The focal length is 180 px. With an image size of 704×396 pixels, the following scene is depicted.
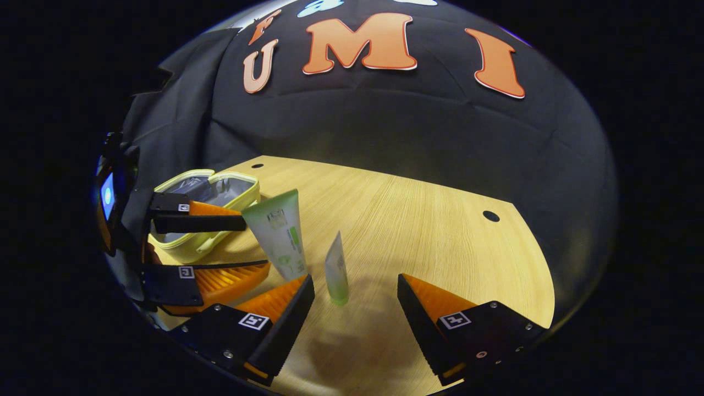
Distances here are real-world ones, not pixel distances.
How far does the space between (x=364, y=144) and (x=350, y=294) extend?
0.46m

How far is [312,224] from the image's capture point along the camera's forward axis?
1.103 feet

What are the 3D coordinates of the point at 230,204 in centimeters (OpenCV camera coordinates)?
(-22.2, 0.3, 25.8)

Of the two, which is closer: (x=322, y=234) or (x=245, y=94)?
(x=322, y=234)

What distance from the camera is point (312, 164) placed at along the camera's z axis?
0.62 metres

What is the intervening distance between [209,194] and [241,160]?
48.4 cm

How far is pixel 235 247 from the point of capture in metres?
0.26

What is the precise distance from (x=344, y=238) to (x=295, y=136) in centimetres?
49.8

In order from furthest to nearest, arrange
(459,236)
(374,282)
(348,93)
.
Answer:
1. (348,93)
2. (459,236)
3. (374,282)

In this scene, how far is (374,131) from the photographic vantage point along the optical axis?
47.5 cm

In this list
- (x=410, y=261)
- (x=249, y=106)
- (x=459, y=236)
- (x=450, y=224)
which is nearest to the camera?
(x=410, y=261)

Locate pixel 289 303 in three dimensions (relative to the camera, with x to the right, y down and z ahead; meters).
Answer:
(-0.044, 0.077, 0.095)

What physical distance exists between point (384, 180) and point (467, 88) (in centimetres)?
39.4

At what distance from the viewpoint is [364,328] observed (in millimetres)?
160

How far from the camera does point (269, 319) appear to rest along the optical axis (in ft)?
0.22

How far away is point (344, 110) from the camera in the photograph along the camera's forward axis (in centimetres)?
46.2

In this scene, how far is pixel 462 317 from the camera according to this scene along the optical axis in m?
0.06

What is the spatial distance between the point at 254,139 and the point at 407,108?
67.3 cm

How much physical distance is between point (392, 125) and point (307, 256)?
425mm

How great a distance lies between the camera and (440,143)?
0.42 meters

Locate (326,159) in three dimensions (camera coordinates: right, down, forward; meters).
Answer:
(-0.099, -0.179, 0.612)

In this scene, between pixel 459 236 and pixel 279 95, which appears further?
pixel 279 95

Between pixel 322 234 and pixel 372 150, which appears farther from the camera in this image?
pixel 372 150
